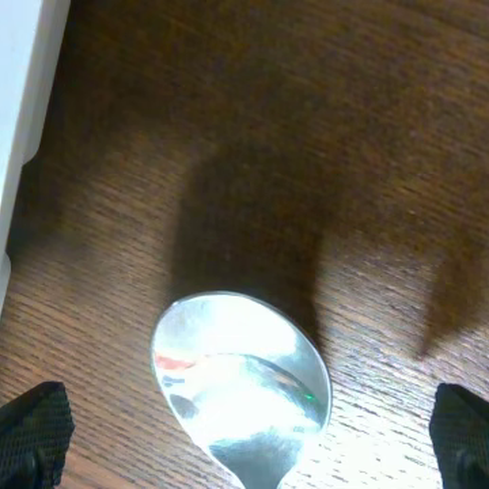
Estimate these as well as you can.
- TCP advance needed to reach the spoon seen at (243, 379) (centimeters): 1.3
